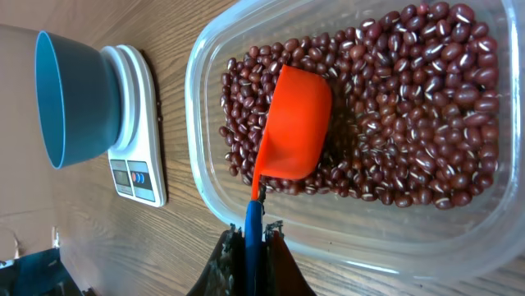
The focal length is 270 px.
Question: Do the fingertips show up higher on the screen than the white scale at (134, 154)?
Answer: no

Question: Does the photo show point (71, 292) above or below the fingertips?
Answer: below

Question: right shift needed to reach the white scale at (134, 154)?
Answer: no

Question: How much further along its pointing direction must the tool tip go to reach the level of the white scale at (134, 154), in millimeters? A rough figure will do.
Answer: 250 mm

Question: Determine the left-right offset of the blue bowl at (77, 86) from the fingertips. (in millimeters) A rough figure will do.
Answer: left 196 mm

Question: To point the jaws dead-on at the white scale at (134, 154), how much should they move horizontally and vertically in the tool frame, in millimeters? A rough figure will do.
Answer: left 173 mm; down 89 mm

